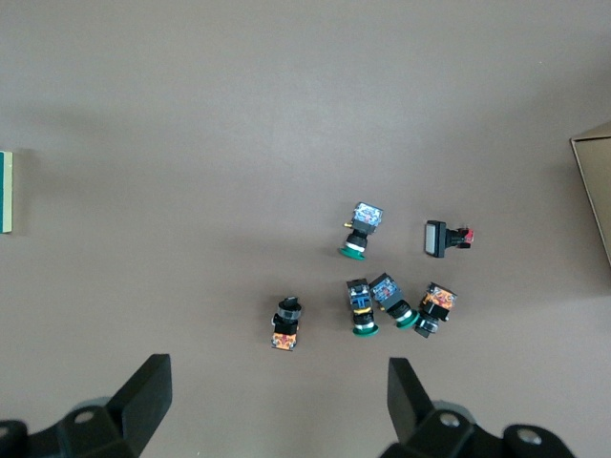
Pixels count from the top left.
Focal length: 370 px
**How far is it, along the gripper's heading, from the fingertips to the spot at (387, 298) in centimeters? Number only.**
35.5

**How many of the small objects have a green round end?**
Three of them have a green round end.

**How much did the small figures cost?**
The photo can't show what they cost.

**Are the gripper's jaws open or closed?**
Open, with a wide gap

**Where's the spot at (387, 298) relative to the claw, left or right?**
right

